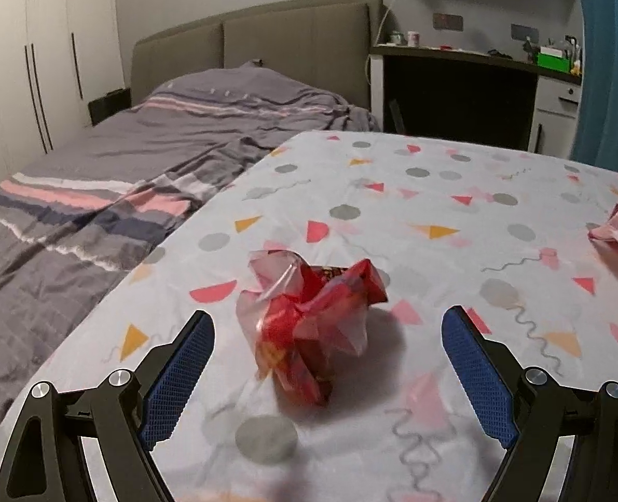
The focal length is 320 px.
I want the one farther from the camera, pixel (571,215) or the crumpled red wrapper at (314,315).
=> Pixel (571,215) is further.
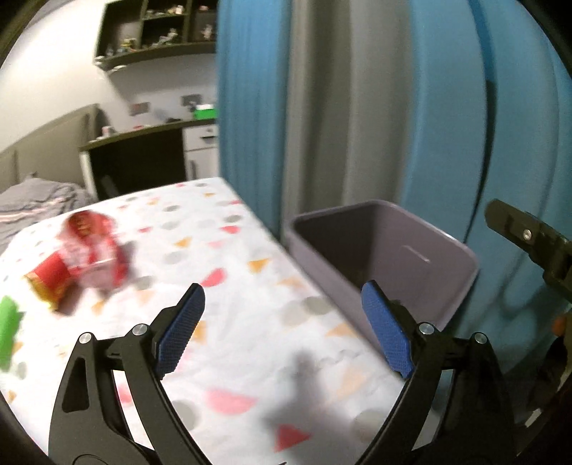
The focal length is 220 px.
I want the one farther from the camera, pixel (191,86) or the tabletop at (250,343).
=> Pixel (191,86) is further.
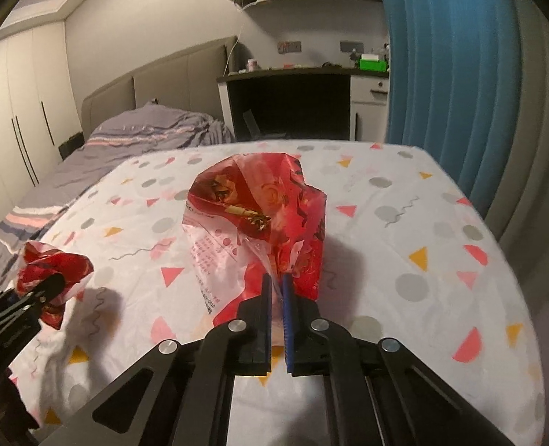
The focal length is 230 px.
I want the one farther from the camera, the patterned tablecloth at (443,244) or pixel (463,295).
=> The patterned tablecloth at (443,244) is further.
